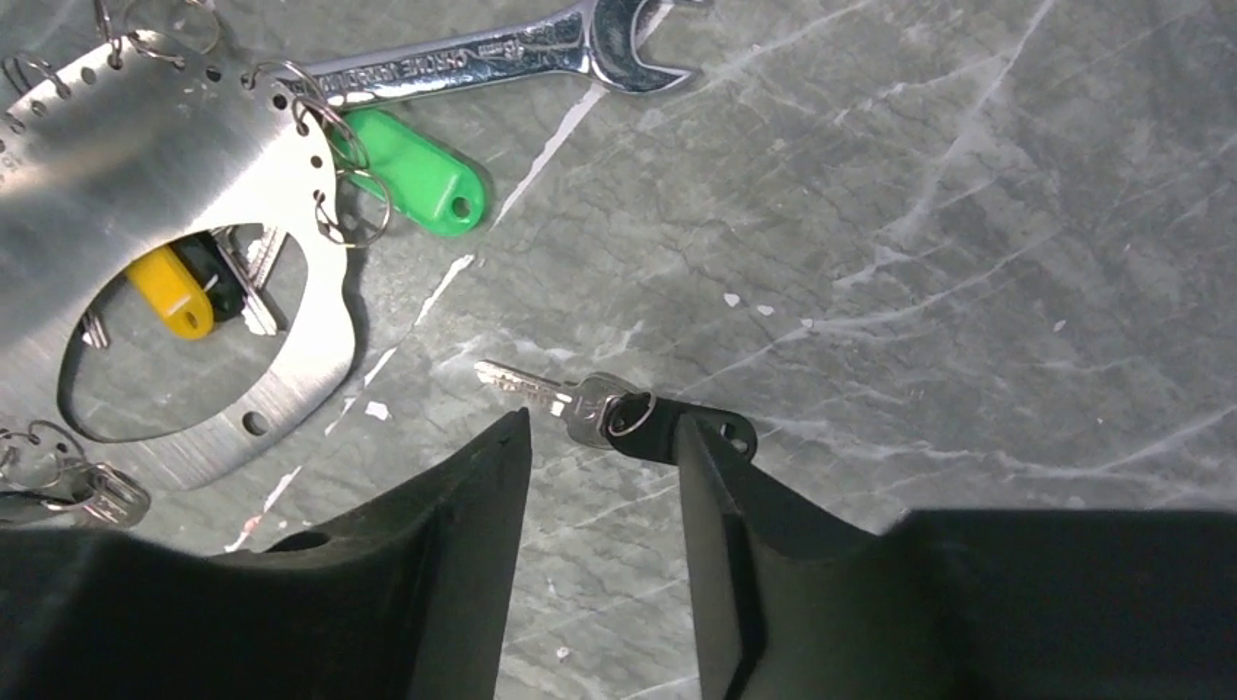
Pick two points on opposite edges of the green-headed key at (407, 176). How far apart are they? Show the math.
Physical size ≈ 2.2 cm
Endpoints: (392, 204), (429, 139)
Apparent size = √((429 - 392)² + (204 - 139)²) = 75 px
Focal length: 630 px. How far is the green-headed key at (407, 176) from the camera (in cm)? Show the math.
Depth = focal length · physical size / apparent size = 630 · 2.2 / 75 = 18.5 cm
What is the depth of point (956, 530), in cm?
3.3
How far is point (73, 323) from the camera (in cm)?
20.4
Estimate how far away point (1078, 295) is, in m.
0.18
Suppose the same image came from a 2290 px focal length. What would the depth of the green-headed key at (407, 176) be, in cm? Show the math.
Depth = focal length · physical size / apparent size = 2290 · 2.2 / 75 = 67.2 cm
